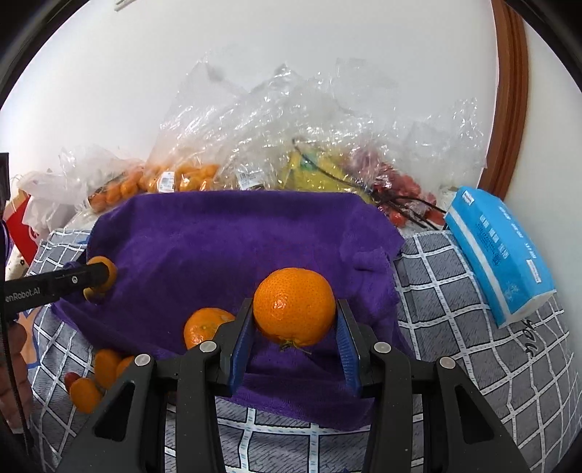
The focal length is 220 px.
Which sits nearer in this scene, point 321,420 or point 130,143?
point 321,420

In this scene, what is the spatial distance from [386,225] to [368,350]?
0.545ft

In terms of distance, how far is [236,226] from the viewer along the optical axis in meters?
0.258

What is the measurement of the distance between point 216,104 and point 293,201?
0.715 feet

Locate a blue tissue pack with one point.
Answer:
(498,254)

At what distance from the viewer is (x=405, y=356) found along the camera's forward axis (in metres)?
0.068

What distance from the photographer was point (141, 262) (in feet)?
0.714

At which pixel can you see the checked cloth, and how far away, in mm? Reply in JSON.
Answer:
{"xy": [472, 346], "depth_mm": 127}

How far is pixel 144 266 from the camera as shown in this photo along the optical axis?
213 mm

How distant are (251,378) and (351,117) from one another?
0.265 metres

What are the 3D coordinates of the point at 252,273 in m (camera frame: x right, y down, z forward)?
(-0.040, 0.024, 0.204)

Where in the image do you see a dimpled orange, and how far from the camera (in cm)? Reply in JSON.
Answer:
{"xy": [294, 305], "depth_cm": 9.7}

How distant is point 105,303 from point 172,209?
15.5 centimetres

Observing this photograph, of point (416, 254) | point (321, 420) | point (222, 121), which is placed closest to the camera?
point (321, 420)

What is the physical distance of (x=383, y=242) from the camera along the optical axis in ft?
0.653

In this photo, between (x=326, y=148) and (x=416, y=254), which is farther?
(x=326, y=148)

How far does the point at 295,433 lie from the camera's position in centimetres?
10.5

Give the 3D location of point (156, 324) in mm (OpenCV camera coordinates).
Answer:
(-121, 67, 161)

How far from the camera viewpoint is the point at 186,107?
0.278 meters

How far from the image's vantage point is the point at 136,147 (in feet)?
1.240
